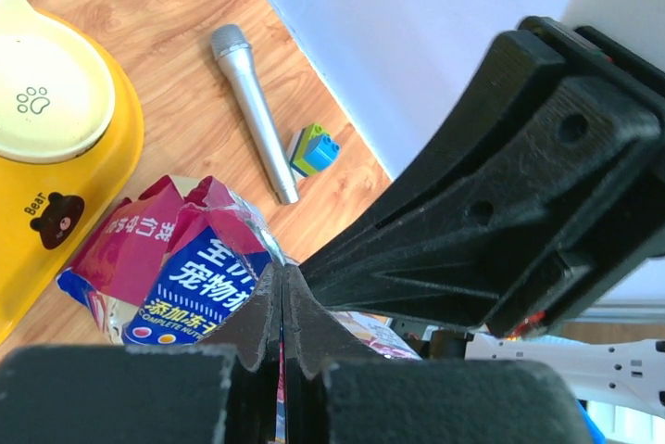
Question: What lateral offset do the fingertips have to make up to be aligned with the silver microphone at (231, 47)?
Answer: From here, 6.6 centimeters to the left.

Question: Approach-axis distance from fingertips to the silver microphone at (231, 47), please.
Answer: Roughly 38.5 centimeters ahead of the tips.

